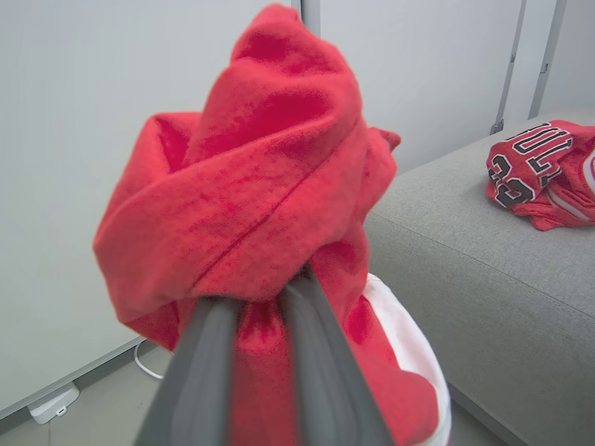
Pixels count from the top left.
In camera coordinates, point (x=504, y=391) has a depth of 43.2 cm.
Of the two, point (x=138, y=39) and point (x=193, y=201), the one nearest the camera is point (x=193, y=201).
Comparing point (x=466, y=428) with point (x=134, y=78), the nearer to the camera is point (x=134, y=78).
